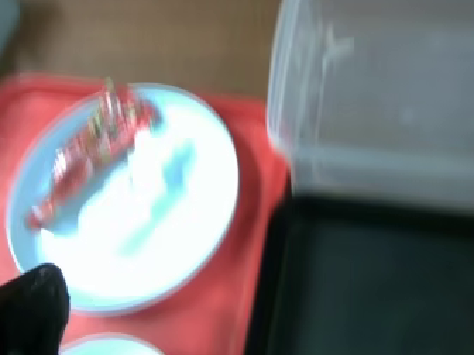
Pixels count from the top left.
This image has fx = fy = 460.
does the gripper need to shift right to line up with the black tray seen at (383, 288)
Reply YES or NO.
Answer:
YES
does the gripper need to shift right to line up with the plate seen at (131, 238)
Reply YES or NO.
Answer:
NO
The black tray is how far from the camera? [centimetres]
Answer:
approx. 32.2 cm
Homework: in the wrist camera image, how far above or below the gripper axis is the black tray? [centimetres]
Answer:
down: 17.0 cm
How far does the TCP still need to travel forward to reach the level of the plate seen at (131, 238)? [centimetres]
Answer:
approx. 21.1 cm
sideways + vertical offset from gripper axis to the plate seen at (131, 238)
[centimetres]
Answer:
left: 12.1 cm / down: 15.9 cm
